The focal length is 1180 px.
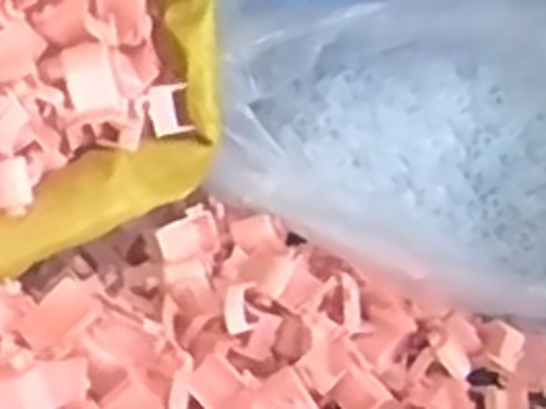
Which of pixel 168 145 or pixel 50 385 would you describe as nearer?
pixel 50 385

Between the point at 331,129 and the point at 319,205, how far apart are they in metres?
0.065

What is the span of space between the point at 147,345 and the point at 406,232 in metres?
0.135

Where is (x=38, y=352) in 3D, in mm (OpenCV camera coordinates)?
(-94, 59, 476)

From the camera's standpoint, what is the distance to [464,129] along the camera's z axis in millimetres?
611

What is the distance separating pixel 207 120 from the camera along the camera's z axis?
1.658ft

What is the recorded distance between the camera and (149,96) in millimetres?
499

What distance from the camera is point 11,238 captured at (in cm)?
47.6

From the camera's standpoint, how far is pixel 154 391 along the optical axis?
1.586ft

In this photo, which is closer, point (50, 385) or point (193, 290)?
point (50, 385)

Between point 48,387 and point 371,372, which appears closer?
point 48,387

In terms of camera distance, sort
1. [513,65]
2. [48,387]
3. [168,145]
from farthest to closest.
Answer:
[513,65]
[168,145]
[48,387]

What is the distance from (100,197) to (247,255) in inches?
3.29

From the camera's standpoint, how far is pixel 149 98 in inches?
19.65

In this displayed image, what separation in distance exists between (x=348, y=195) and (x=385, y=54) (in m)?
0.098

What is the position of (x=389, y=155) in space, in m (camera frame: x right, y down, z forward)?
(0.059, -0.024, 0.592)

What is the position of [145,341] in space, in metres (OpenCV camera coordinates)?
(-0.053, 0.057, 0.496)

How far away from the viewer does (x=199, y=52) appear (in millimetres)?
502

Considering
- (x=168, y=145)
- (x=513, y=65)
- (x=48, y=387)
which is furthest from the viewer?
(x=513, y=65)

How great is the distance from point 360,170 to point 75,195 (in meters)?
0.154

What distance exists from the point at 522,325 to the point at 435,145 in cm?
10.4

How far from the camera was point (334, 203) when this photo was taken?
549mm

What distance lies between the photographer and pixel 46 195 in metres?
0.491
